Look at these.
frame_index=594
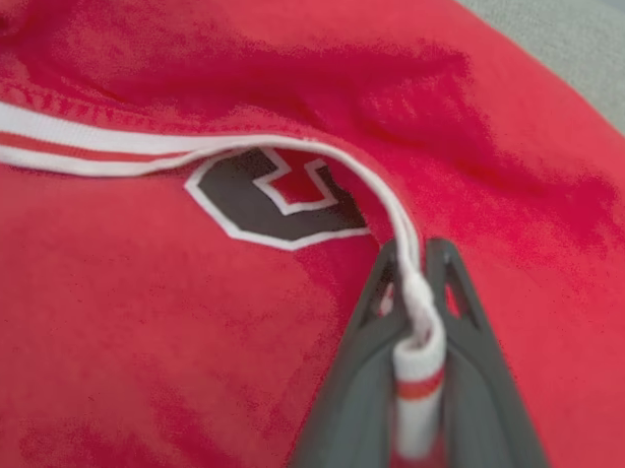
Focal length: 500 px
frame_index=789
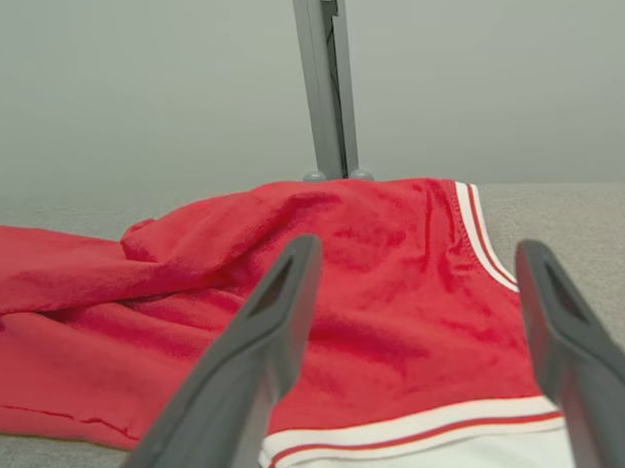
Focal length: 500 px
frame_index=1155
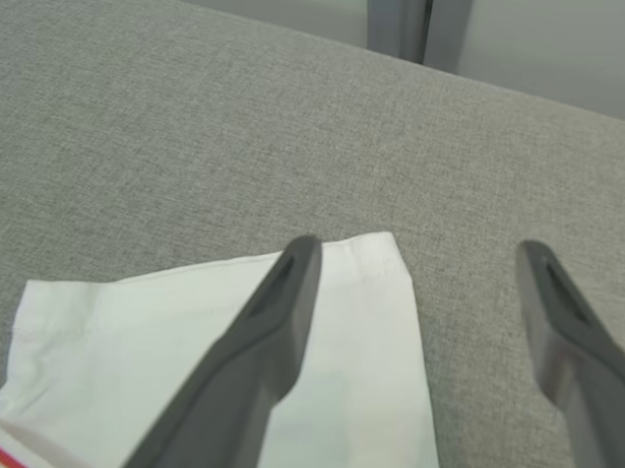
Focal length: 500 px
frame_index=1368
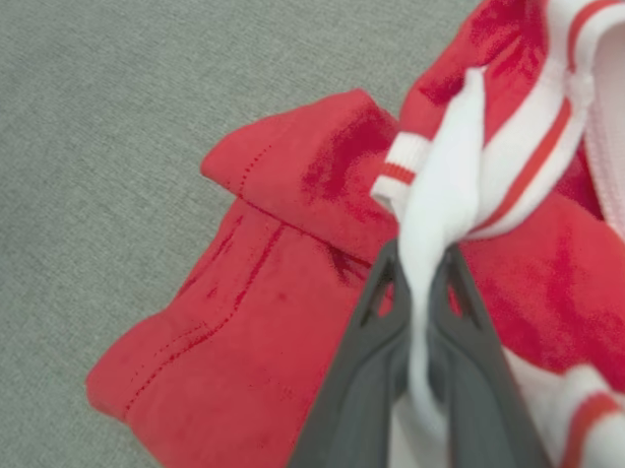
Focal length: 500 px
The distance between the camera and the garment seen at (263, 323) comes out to 183 mm.
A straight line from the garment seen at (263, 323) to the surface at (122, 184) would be 103 mm long.
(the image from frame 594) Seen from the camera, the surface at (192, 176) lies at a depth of 140 mm.
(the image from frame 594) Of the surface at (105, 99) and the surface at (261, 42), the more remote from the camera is the surface at (105, 99).
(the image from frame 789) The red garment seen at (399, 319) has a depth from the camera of 268 mm.
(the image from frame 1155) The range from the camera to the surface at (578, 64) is 486 mm.
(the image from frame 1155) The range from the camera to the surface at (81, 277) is 202 mm.
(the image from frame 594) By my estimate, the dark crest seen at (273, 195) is 137 mm from the camera.
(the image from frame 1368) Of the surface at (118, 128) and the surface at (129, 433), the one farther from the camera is the surface at (118, 128).
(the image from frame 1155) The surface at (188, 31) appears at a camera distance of 272 mm.
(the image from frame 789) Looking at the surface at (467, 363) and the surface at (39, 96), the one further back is the surface at (39, 96).
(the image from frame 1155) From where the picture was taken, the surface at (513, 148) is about 222 mm away.
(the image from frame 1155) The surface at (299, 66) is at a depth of 256 mm.
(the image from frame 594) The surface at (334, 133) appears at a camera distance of 138 mm.
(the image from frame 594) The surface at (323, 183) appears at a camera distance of 139 mm.
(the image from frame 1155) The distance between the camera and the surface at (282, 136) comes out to 230 mm.
